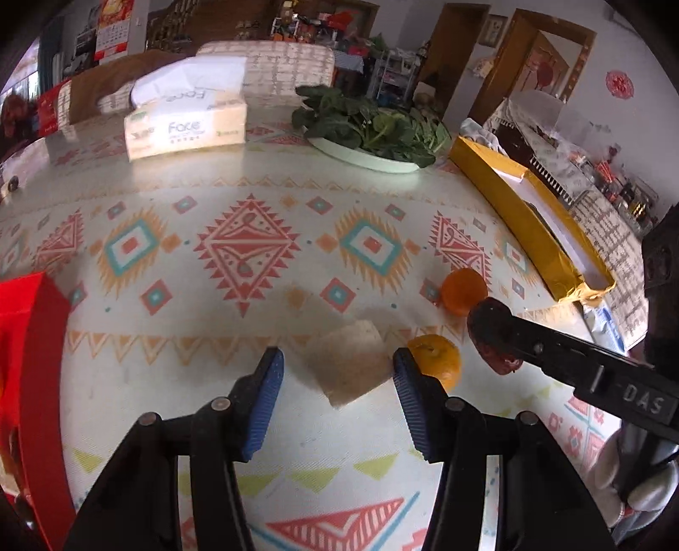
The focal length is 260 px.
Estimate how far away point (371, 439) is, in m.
0.113
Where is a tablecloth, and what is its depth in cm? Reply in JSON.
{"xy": [255, 297], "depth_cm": 14.7}
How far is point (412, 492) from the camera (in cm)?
9.8
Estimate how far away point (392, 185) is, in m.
0.262
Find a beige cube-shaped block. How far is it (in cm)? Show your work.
Pixel: (348, 363)
Endpoints: (314, 379), (384, 341)
Size in pixels = sqrt((384 - 314)**2 + (379 - 341)**2) = 80 px
Real size ~ 3.3 cm
Depth = focal length * real size / size in pixels = 260 * 3.3 / 80 = 10.7 cm
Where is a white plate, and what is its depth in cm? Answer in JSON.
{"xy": [365, 157], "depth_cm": 25.2}
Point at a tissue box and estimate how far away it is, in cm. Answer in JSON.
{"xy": [187, 127], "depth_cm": 20.0}
